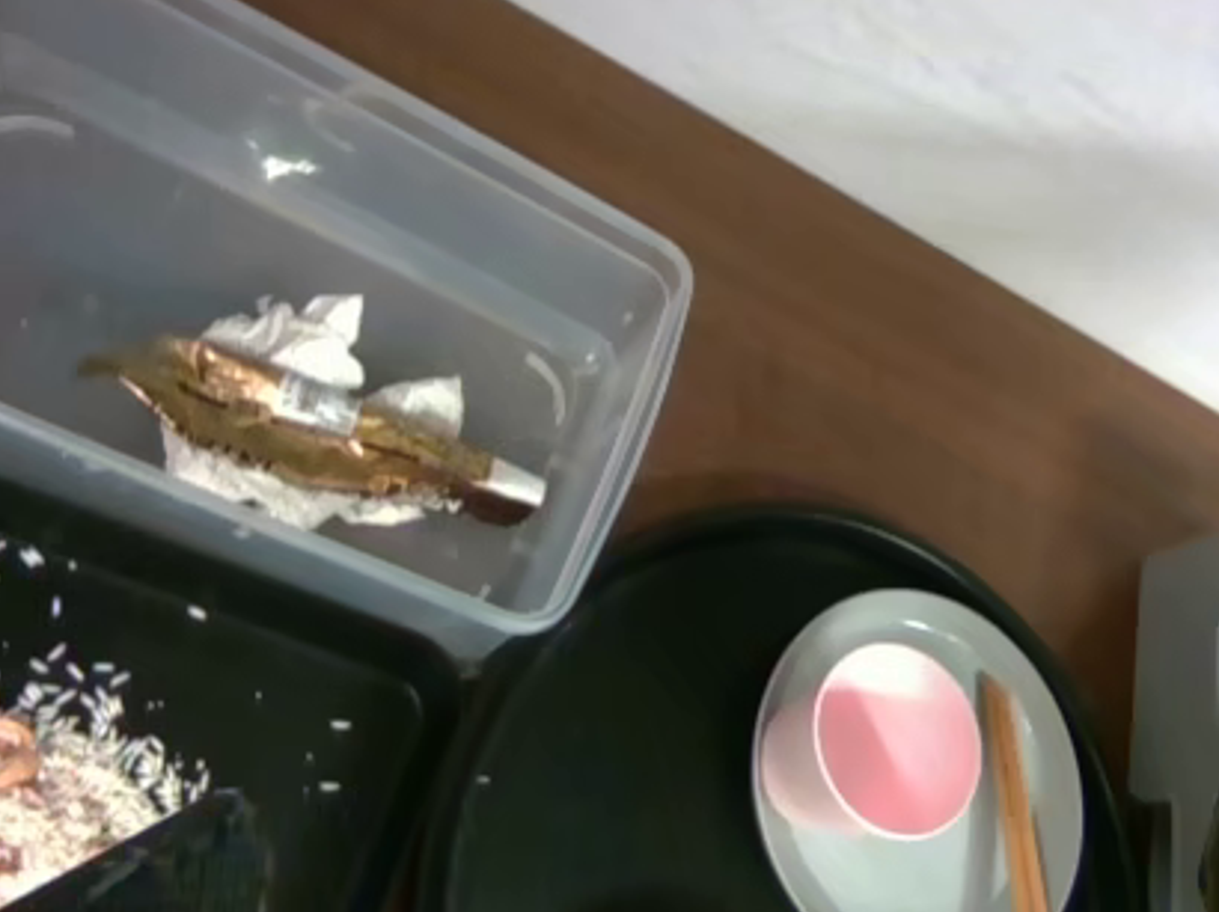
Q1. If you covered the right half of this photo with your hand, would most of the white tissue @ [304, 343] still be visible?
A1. Yes

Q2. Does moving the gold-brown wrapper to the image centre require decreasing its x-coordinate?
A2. No

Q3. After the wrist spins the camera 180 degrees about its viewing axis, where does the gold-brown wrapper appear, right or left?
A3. Right

